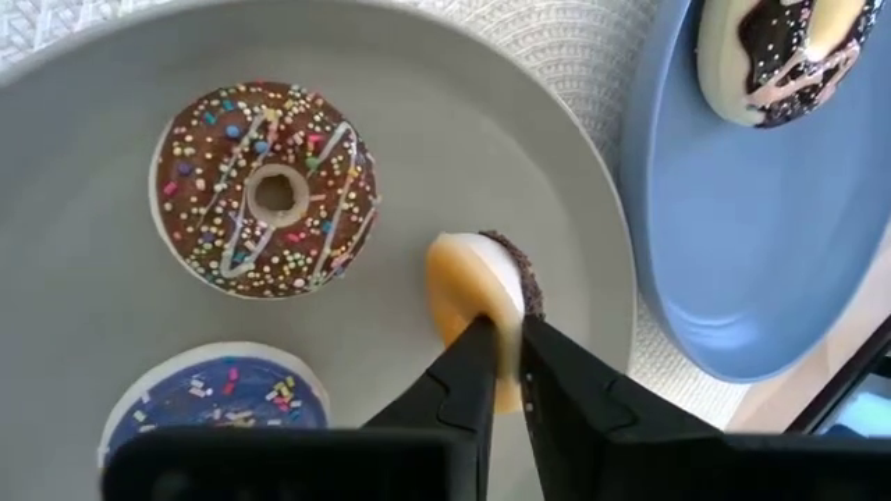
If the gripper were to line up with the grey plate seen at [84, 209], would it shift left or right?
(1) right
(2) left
2
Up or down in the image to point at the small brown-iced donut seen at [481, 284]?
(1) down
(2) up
2
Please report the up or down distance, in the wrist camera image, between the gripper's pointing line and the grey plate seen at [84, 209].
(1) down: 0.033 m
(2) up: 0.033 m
2
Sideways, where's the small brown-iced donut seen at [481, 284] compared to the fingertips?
left: 0.003 m
